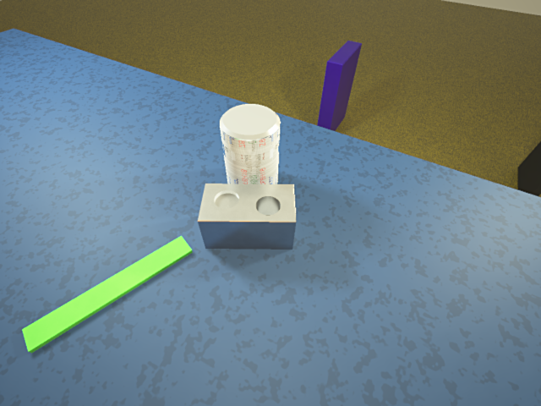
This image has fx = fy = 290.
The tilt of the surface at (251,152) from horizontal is 90 degrees.
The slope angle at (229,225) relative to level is 89 degrees.
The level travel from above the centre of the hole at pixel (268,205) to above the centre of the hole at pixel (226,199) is 2 inches.
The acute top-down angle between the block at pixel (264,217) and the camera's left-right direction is 0 degrees.
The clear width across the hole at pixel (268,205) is 1 inch.
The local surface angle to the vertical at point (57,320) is 90 degrees.
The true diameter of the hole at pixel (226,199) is 1 inch.
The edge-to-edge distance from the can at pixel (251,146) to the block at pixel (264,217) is 1 inch.
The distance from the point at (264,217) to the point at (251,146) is 3 inches.
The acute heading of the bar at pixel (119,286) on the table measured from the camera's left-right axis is 40 degrees.
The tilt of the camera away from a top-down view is 41 degrees.
